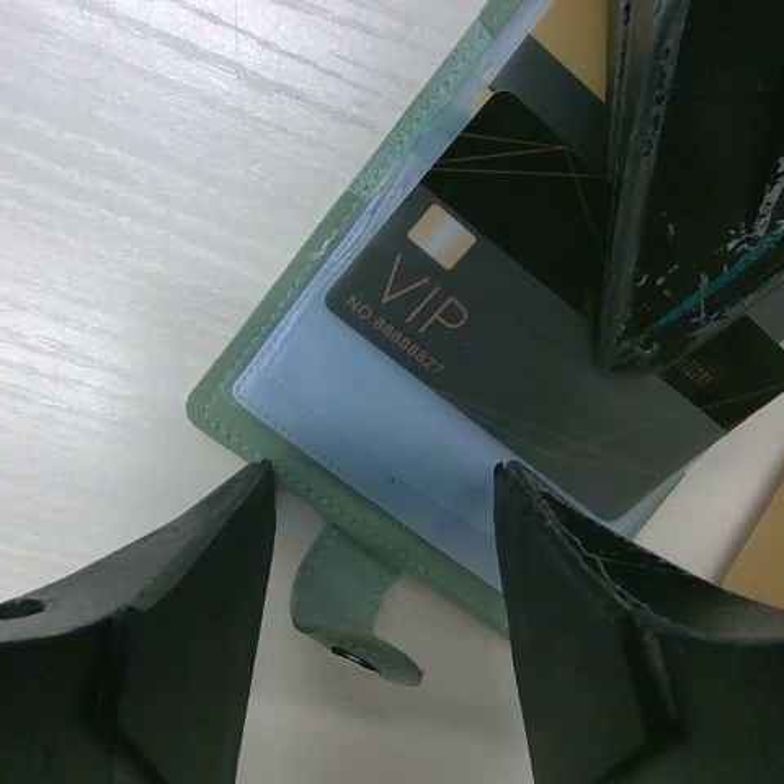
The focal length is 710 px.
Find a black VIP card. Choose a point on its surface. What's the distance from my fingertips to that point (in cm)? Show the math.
Where the fingertips would meet: pixel (380, 474), depth: about 15.0 cm
Black VIP card: pixel (466, 289), depth: about 14.0 cm
Forward = object depth - fingertip depth = 14.0 - 15.0 = -1.0 cm
Right of the fingertips: about 1.7 cm
Down from the fingertips: about -3.8 cm
Straight-line distance = sqrt(forward^2 + right^2 + down^2) = sqrt((-1.0)^2 + 1.7^2 + (-3.8)^2) = 4.3 cm
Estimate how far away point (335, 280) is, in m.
0.141
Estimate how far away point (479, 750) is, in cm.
17.5
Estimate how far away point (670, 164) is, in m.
0.109
